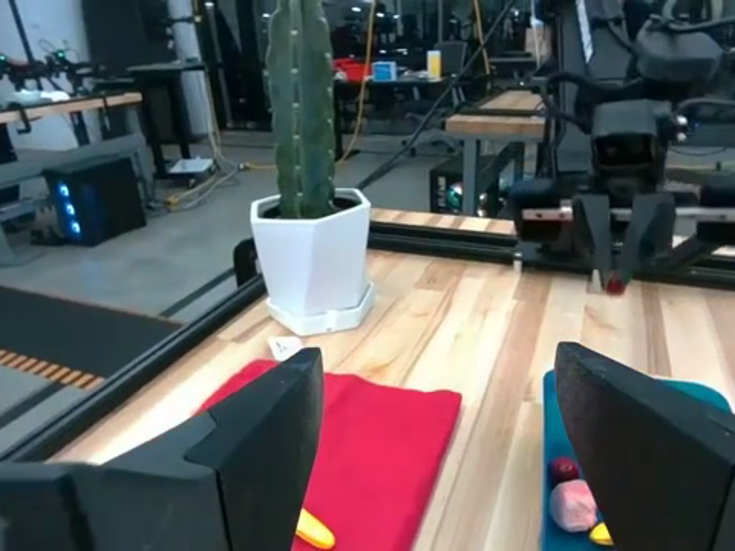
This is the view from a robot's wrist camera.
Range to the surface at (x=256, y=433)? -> 0.07 metres.
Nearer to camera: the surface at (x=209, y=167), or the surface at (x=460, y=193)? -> The surface at (x=460, y=193).
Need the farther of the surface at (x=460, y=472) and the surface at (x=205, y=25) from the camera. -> The surface at (x=205, y=25).
